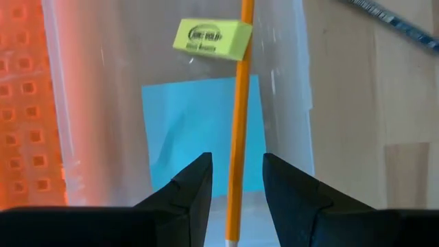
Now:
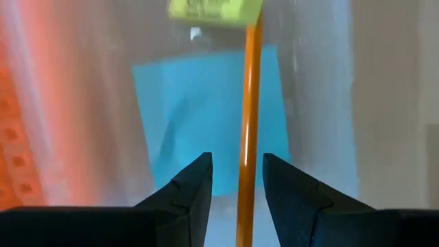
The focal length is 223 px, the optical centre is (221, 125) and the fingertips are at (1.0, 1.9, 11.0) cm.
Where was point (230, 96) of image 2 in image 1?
[220, 113]
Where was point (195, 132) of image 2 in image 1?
[190, 141]
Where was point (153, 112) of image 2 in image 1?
[156, 124]
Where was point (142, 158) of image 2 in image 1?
[143, 163]
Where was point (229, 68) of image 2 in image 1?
[220, 92]
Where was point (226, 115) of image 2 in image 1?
[215, 128]
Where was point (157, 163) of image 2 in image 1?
[155, 168]
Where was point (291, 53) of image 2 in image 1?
[270, 80]
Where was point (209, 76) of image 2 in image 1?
[204, 97]
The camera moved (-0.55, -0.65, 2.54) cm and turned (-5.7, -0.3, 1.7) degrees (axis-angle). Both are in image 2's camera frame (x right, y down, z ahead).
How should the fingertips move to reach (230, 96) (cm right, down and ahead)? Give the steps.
In image 1: (220, 113)
Lens distortion: small
With the camera's turn undone = (220, 113) rotated by (5.7, 0.3, -1.7) degrees = (220, 91)
Parallax in x = 220 - 230 = -10 px
Pixels from centre = 220 - 221 = -1 px
Depth = (focal length × move right - pixels from centre × move ahead) / parallax = (223 × (-0.55) - (-1) × 2.54) / (-10) = (-122.65 - (-2.54)) / (-10) = -120.11 / (-10) = 12.0 cm
Right of the camera = (x - centre x) × depth / focal length = (230 - 221) × 12.0 / 223 = 0.5 cm
Down from the camera = (y - centre y) × depth / focal length = (96 - 125) × 12.0 / 223 = -1.6 cm
Offset = (right, down, depth) - fingertips = (0.5, -1.6, 12.0) - (1.0, 1.9, 11.0) = (-0.5, -3.5, 1.0) cm
Between the fingers? no
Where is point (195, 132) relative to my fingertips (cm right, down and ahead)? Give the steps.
In image 1: (190, 141)
Lens distortion: small
With the camera's turn undone = (190, 141) rotated by (5.7, 0.3, -1.7) degrees = (191, 120)
Parallax in y = 120 - 132 = -12 px
Pixels from centre = 120 - 125 = -5 px
Depth = (focal length × move down - pixels from centre × move ahead) / parallax = (223 × (-0.65) - (-5) × 2.54) / (-12) = (-144.95 - (-12.7)) / (-12) = -132.25 / (-12) = 11.0 cm
Right of the camera = (x - centre x) × depth / focal length = (195 - 221) × 11.0 / 223 = -1.3 cm
Down from the camera = (y - centre y) × depth / focal length = (132 - 125) × 11.0 / 223 = 0.3 cm
Offset = (right, down, depth) - fingertips = (-1.3, 0.3, 11.0) - (1.0, 1.9, 11.0) = (-2.3, -1.6, 0.0) cm
Between the fingers? maybe
